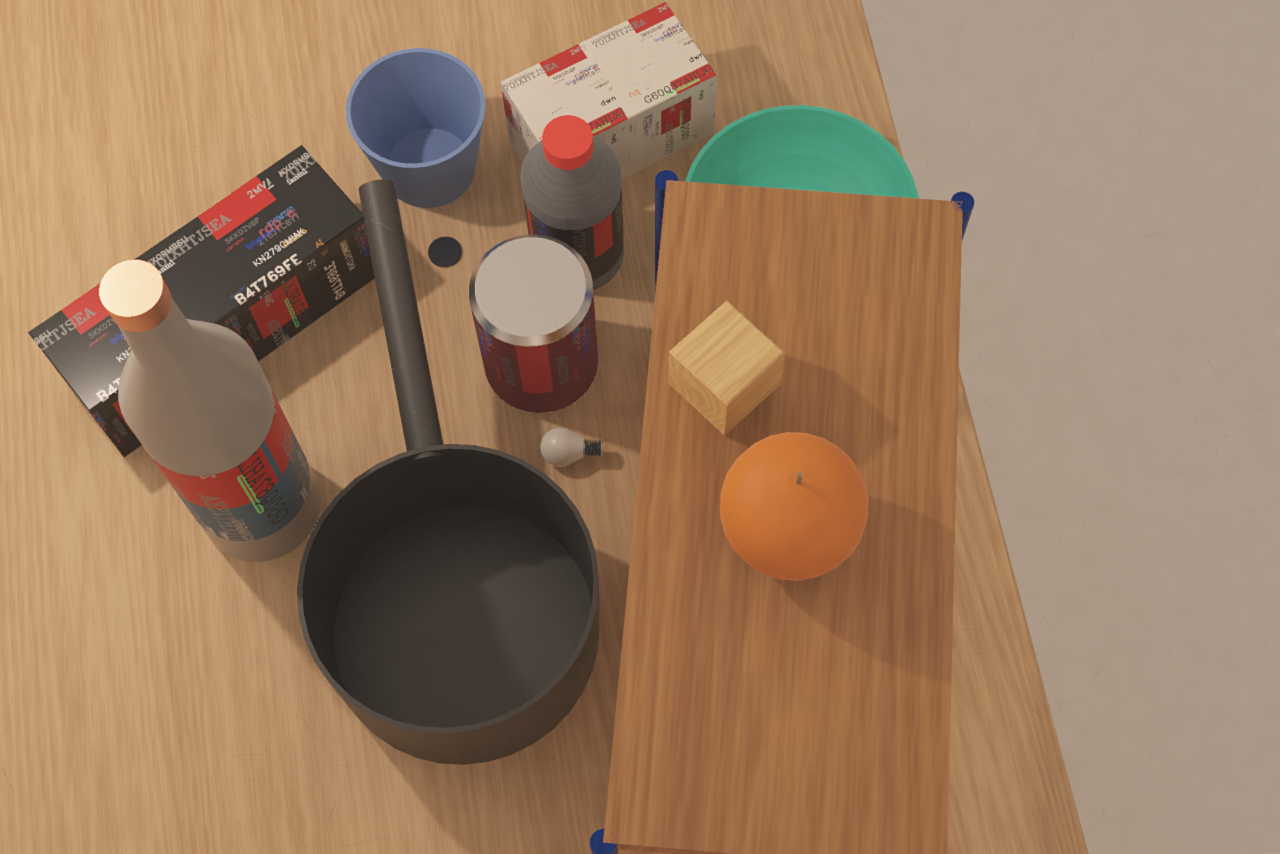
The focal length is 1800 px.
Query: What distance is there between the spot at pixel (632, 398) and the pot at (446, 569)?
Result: I get 16.3 centimeters.
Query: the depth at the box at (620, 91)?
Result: Somewhere near 116.1 centimeters.
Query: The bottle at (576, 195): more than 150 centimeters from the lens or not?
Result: no
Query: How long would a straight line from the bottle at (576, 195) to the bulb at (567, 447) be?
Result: That's roughly 15.7 centimeters.
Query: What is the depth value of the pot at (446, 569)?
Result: Roughly 111.0 centimeters from the viewpoint.
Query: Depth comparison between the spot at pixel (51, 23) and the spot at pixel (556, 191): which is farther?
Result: The spot at pixel (51, 23) is further away.
